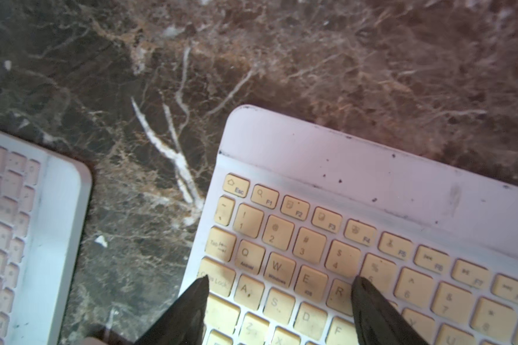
The gap between the jaw tips and the yellow-keyed keypad near x=344, y=255 is about 0.034 meters.
Along the gripper's pointing direction, the yellow keyboard near x=288, y=250 lies ahead of the fingertips by 0.009 meters.
In the wrist camera view, aligning the jaws with the yellow keyboard near x=288, y=250 takes a move of 0.004 meters right and 0.013 meters up.
